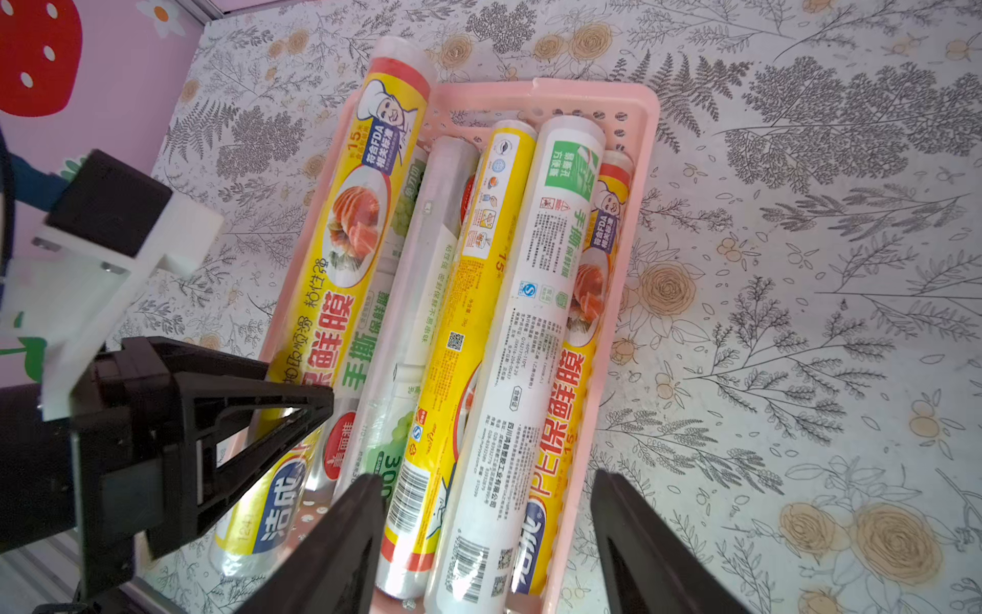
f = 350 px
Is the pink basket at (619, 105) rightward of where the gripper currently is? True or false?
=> true
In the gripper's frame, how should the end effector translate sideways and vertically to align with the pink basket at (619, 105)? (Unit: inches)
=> It's 3.4 in to the right and 3.7 in up.
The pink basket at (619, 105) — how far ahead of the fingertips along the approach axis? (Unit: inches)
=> The pink basket at (619, 105) is 7.8 in ahead.
